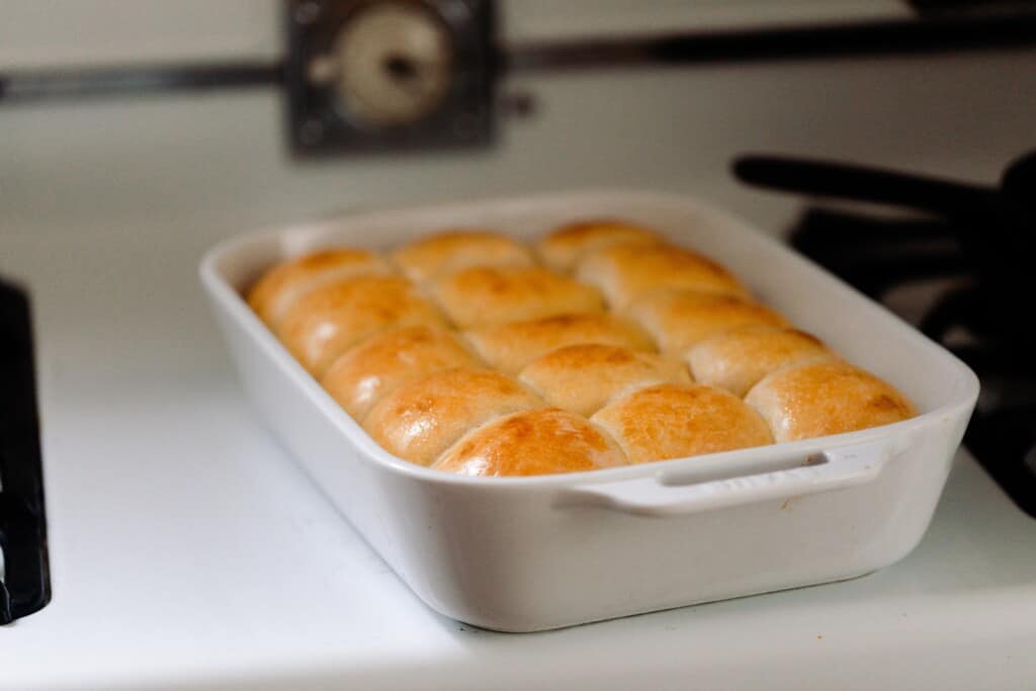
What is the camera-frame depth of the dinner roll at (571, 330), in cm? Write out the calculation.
Edge pixels: (475, 351), (639, 330)
Physical size across the line of sight ≈ 6.3 cm
Apparent size = √((639 − 475)² + (351 − 330)²) = 165 px
Focal length ≈ 2340 px
Distance from the camera = focal length × physical size / apparent size = 2340 × 6.3 / 165 = 89.3 cm
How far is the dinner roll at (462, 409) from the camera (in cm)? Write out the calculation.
Edge pixels: (378, 445), (506, 377)
Physical size across the line of sight ≈ 5.1 cm
Apparent size = √((506 − 378)² + (445 − 377)²) = 145 px
Distance from the camera = focal length × physical size / apparent size = 2340 × 5.1 / 145 = 82.3 cm
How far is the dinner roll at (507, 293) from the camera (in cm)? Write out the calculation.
Edge pixels: (439, 305), (591, 287)
Physical size across the line of sight ≈ 6.2 cm
Apparent size = √((591 − 439)² + (305 − 287)²) = 153 px
Distance from the camera = focal length × physical size / apparent size = 2340 × 6.2 / 153 = 94.8 cm
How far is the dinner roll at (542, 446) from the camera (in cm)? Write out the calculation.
Edge pixels: (434, 466), (617, 445)
Physical size across the line of sight ≈ 6.2 cm
Apparent size = √((617 − 434)² + (466 − 445)²) = 184 px
Distance from the camera = focal length × physical size / apparent size = 2340 × 6.2 / 184 = 78.8 cm
